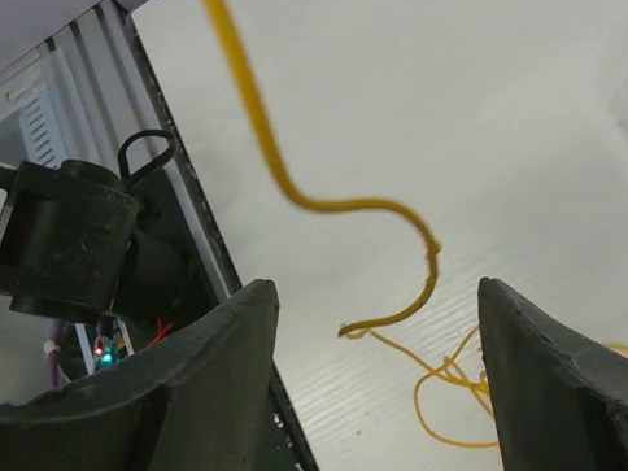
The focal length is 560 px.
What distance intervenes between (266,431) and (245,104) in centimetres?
25.3

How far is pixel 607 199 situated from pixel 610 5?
0.14 meters

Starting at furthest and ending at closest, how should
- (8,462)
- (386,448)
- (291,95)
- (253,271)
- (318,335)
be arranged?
(291,95)
(253,271)
(318,335)
(386,448)
(8,462)

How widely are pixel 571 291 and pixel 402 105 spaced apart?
17.9cm

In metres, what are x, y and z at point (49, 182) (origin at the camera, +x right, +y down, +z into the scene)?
(-0.136, -0.028, 0.310)

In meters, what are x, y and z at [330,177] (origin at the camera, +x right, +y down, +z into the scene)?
(0.013, -0.043, 0.414)

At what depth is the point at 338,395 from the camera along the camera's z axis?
1.192 ft

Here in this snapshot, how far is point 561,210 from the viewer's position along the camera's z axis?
13.35 inches

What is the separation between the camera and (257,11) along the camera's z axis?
49.2cm

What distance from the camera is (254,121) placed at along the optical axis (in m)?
0.46

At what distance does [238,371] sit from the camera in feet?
0.37

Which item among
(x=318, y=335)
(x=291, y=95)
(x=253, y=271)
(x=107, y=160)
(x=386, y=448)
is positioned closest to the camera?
(x=386, y=448)

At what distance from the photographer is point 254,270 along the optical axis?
1.363ft

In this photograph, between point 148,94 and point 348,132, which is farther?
point 148,94

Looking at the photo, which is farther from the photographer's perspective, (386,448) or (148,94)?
(148,94)

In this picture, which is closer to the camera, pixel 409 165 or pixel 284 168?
pixel 409 165

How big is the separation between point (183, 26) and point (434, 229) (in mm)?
311

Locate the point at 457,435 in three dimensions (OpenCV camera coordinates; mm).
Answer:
(85, 118, 326)

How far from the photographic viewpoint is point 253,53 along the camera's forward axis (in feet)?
1.57

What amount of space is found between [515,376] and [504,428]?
1.8 centimetres

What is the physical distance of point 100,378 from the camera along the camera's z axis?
0.294ft

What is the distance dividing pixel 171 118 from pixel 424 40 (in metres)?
0.23

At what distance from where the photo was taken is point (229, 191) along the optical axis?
44.6cm
